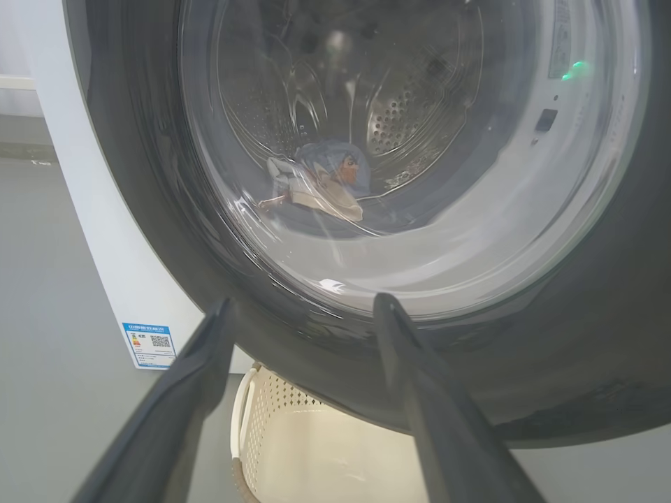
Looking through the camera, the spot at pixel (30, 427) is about 450 mm away.
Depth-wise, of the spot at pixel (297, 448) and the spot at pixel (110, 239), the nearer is the spot at pixel (110, 239).
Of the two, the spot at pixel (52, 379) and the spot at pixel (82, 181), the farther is the spot at pixel (52, 379).
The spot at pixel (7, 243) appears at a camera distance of 682 mm.
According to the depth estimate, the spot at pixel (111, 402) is 499 mm from the camera.
